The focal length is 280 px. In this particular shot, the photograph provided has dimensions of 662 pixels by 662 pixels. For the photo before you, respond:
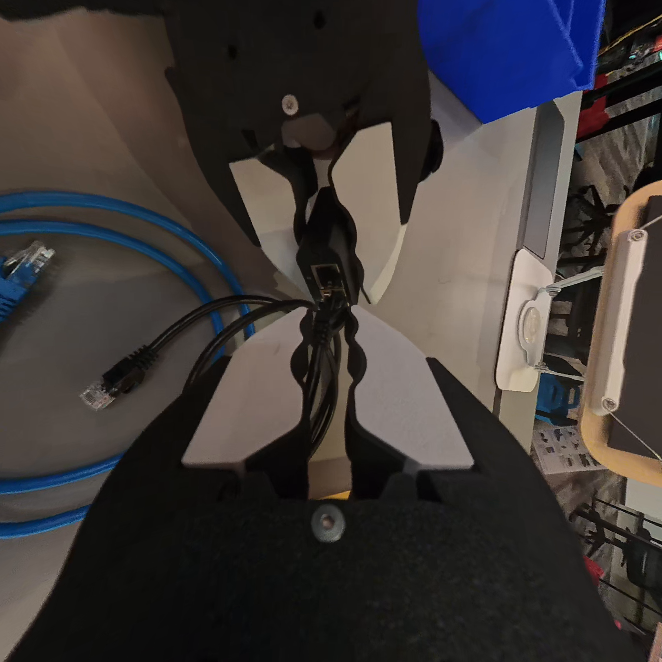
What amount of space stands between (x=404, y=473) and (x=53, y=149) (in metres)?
0.212

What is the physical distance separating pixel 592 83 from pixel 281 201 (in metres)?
0.366

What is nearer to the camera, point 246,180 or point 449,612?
point 449,612

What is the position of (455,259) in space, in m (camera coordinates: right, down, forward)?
(0.155, -0.089, 0.347)

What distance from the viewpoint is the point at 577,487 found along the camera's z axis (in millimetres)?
3229

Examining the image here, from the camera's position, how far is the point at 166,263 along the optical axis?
0.537 ft

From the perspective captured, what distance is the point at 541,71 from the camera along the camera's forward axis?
0.266 meters

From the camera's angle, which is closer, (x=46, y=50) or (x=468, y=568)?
(x=468, y=568)

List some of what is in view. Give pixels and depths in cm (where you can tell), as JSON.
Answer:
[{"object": "switch", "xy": [328, 257], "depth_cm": 12.7}, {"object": "blue bin", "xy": [501, 46], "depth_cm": 25.0}, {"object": "blue ethernet cord", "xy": [148, 215]}]

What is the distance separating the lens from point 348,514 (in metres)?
0.050

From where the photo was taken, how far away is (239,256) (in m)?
0.195

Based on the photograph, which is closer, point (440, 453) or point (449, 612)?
point (449, 612)

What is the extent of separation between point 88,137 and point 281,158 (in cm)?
11.0

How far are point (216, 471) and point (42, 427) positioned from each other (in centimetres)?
15.1

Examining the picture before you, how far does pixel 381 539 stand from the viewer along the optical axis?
0.047 meters

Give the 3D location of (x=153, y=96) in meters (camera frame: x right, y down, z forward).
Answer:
(-0.102, -0.135, 0.160)

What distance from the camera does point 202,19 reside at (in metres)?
0.088

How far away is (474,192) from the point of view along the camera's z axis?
1.175 ft
